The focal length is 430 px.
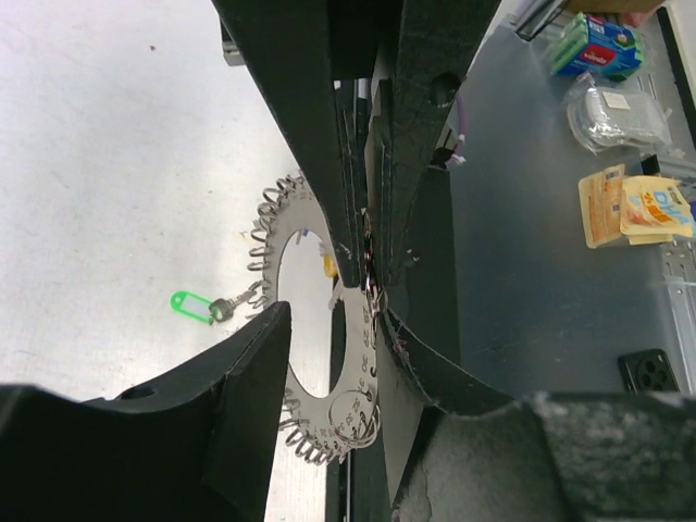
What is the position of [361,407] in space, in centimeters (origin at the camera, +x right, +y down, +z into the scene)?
(0.7, 6.0, 18.3)

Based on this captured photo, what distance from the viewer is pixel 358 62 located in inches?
4.60

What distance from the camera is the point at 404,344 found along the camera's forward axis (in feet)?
0.35

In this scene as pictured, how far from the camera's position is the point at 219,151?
0.50 meters

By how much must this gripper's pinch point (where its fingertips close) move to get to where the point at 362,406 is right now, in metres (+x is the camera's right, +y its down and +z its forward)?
(0.012, 0.043, 0.032)

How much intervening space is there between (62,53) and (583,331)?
73.7 centimetres

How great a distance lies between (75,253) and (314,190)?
1.306ft

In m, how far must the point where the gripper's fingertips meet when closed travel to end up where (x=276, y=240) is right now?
0.11

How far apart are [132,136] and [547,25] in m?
0.68

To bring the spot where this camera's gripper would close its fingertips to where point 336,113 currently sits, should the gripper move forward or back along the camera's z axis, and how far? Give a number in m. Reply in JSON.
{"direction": "back", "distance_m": 0.042}

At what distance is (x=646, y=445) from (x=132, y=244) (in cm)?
48.3

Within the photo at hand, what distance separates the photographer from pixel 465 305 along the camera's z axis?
54.4 centimetres

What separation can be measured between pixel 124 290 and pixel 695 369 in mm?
776

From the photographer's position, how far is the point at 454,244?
1.842 feet

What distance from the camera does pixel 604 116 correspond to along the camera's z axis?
637mm

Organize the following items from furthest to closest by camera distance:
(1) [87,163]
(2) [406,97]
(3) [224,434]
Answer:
(1) [87,163] > (2) [406,97] > (3) [224,434]

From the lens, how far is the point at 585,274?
615 mm

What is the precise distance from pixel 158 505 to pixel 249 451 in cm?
3.6

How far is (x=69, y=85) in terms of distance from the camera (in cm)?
47.4

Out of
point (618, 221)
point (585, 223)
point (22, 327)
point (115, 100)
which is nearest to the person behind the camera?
point (22, 327)

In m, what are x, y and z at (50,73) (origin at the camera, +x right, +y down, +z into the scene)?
(-0.330, -0.215, 0.472)

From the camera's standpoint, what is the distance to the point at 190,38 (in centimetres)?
53.7

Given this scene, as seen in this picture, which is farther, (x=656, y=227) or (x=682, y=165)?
(x=682, y=165)

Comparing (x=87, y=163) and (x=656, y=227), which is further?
(x=656, y=227)

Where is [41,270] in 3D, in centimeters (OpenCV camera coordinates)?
(-29.7, 0.4, 41.3)

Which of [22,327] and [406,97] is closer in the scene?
[406,97]

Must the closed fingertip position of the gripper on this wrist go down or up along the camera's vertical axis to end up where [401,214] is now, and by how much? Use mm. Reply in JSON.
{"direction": "up", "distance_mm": 33}
